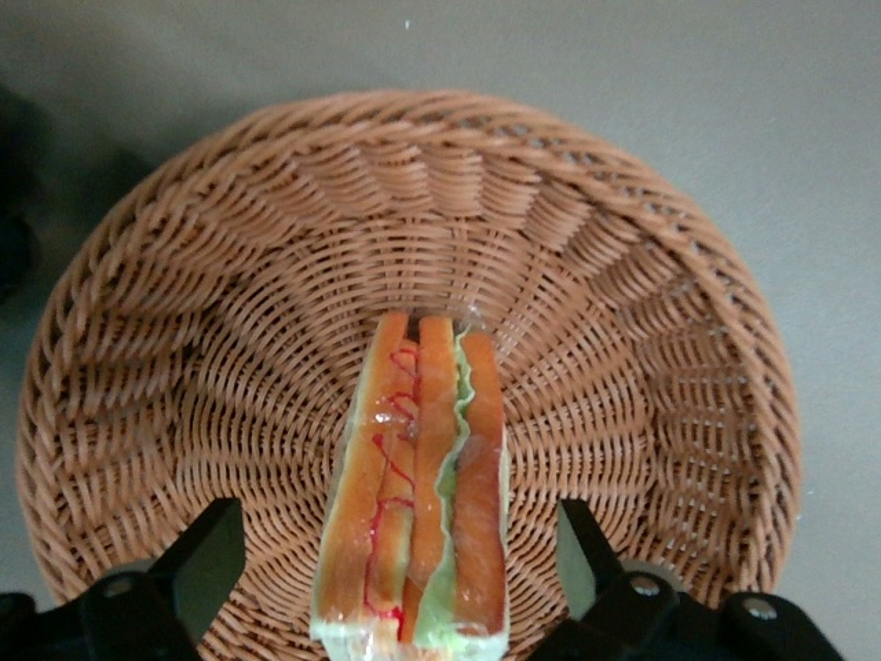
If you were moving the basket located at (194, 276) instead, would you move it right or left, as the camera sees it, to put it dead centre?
Right

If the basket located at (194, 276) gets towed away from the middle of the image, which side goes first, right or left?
Left

